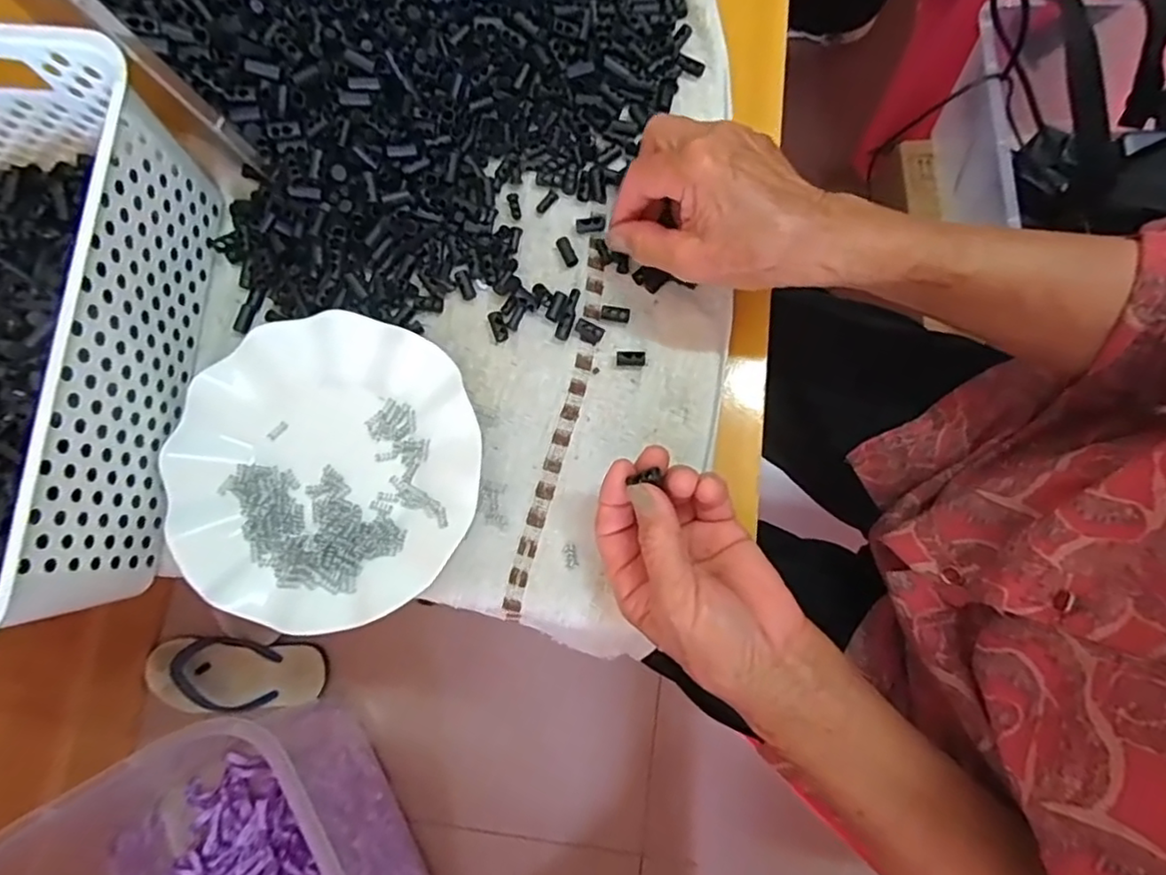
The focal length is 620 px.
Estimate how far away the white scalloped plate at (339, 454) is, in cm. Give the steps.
Endpoints: (157, 464), (482, 464)
Actual span: about 19.6 cm
Span in the image = 482 - 157 = 325 px
Depth = focal length * actual span / span in the image = 620 * 19.6 / 325 = 37.4 cm
